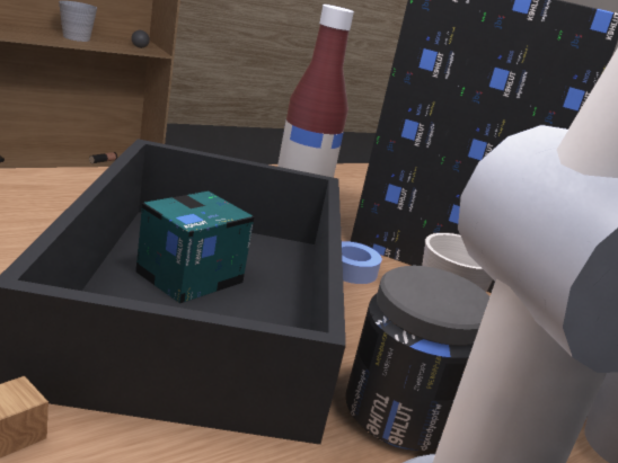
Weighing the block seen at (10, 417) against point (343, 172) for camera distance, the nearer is the block seen at (10, 417).
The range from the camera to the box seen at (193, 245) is 50.3 cm.
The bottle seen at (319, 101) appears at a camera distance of 62.9 cm.
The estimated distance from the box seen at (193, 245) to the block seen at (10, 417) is 19.0 cm.
